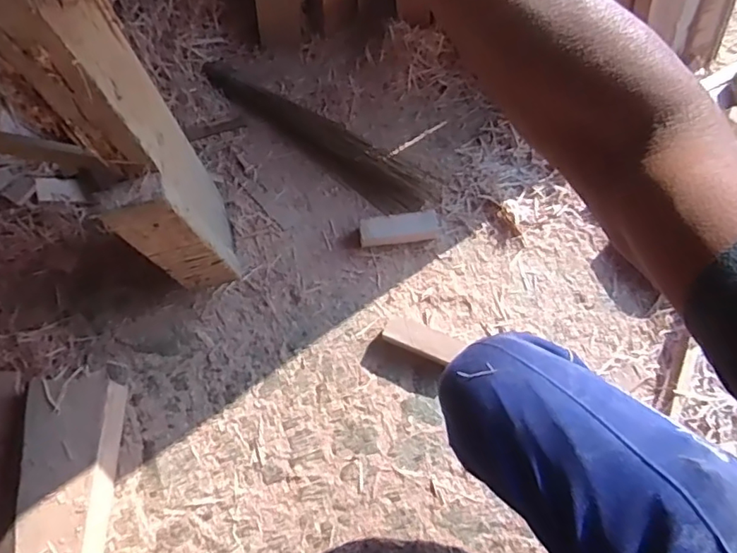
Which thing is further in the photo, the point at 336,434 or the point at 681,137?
the point at 336,434

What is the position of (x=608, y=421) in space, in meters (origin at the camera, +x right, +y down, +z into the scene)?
(0.206, 0.124, 0.482)

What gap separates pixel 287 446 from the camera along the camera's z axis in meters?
0.759

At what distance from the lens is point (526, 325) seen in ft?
2.682

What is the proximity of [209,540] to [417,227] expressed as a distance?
0.513 meters

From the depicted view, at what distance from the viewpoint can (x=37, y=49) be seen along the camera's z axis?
0.415 m

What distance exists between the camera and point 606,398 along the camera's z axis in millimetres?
498

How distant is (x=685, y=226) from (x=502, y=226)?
613 millimetres

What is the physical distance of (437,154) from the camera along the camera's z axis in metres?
0.928

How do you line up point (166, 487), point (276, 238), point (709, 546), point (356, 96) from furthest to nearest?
point (356, 96) → point (276, 238) → point (166, 487) → point (709, 546)

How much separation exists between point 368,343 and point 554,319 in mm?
273

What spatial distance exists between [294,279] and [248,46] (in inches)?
18.54

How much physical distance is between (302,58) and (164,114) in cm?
45.2

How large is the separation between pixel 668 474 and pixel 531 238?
1.501 ft

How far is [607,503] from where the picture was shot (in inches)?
18.33

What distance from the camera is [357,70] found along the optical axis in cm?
98.5

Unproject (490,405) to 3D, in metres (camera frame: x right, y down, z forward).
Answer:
(0.110, 0.116, 0.503)

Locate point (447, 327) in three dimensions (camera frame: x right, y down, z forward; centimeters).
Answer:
(11.5, 7.4, 81.8)

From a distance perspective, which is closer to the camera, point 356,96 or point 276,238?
point 276,238

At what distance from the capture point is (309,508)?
2.391ft

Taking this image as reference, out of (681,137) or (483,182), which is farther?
(483,182)

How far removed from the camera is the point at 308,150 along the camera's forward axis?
36.60 inches

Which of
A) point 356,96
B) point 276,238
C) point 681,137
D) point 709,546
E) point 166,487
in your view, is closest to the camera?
point 681,137
